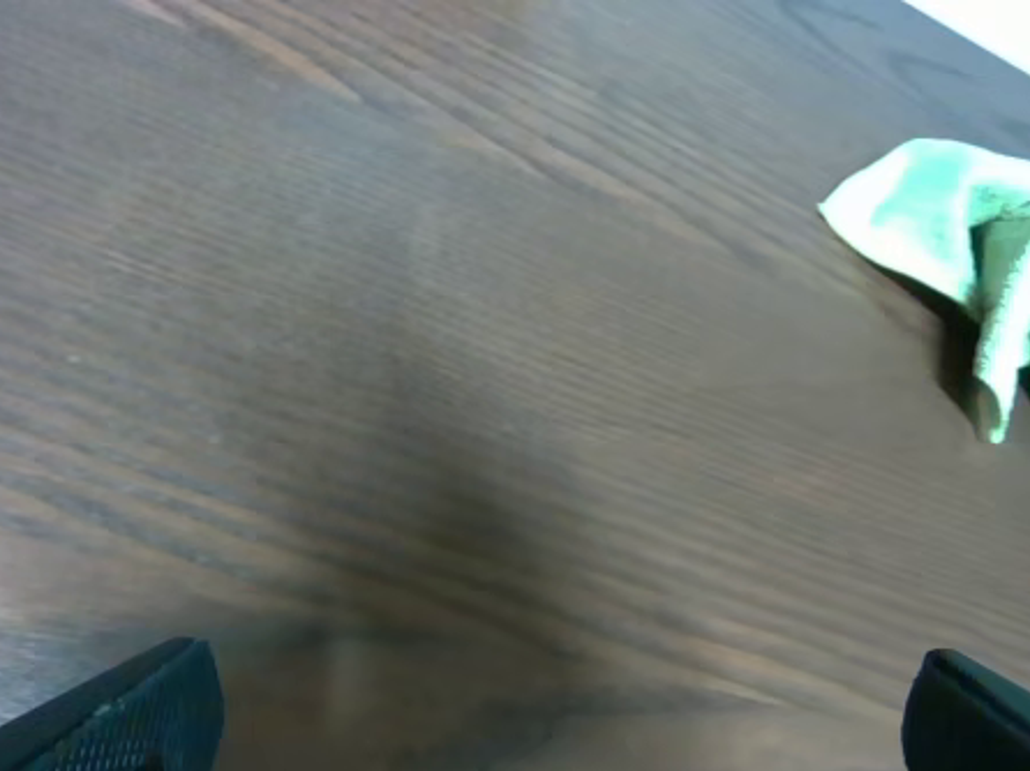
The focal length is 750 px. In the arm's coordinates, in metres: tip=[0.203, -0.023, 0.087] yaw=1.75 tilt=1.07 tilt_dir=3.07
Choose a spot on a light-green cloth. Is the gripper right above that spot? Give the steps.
Light-green cloth: pixel (971, 218)
Spot straight below the gripper: (377, 769)
Offset right in the image ≈ 0.256 m
Offset up in the image ≈ 0.262 m
Image right, in the arm's axes = (cos(yaw), sin(yaw)) = (cos(1.75), sin(1.75)) = (-0.178, 0.984)
Image up, in the arm's axes = (-sin(yaw), cos(yaw)) = (-0.984, -0.178)
Move = offset right × image right + offset up × image up = 0.256 × (-0.178, 0.984) + 0.262 × (-0.984, -0.178) = (-0.303, 0.205) m
New position = tip + move = (0.203, -0.023) + (-0.303, 0.205) = (-0.100, 0.182) m
Distance to move = √((-0.303)² + 0.205²) = 0.366 m
Lined up (within 0.02 m)? 0.366 ≥ 0.02, so no
